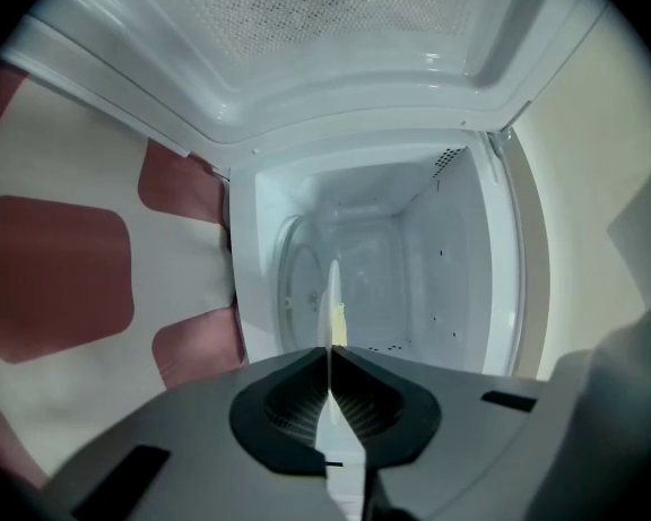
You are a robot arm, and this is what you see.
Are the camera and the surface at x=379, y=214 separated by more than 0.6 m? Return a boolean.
False
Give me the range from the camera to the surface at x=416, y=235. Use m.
0.269 m.
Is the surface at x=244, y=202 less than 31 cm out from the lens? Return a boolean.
True
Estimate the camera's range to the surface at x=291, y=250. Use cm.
18.6 cm.
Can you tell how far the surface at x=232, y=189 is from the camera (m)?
0.129 m.
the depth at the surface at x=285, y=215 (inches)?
7.0 in.
